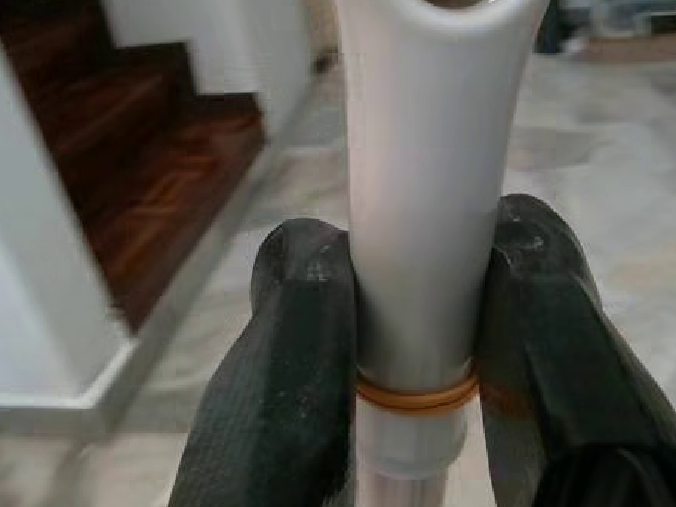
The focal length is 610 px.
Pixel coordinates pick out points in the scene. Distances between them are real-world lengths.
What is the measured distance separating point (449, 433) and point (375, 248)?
0.042 meters

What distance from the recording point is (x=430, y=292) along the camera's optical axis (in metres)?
0.081

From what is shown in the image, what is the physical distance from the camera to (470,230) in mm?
77

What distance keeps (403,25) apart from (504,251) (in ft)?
0.122

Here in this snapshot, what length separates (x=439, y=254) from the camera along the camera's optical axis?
0.078 metres

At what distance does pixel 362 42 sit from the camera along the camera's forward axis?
6.4cm

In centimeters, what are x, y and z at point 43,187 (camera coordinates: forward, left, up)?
(95.5, 45.2, 10.3)

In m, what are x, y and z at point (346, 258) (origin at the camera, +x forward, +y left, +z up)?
(0.086, -0.001, -0.001)

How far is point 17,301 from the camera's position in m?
0.995

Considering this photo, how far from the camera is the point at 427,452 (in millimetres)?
106

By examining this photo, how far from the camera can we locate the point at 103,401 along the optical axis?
109.7cm

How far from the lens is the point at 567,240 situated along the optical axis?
9.1cm

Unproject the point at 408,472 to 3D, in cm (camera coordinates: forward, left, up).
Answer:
(10.9, -1.3, -3.9)

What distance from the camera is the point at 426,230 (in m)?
0.075

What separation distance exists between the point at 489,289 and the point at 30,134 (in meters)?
0.988

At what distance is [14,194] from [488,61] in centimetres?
97.6
